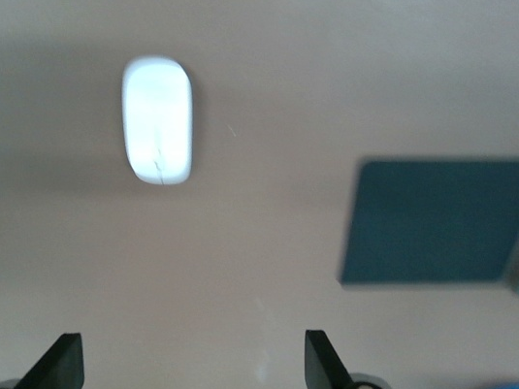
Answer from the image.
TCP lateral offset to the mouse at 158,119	left: 46 mm
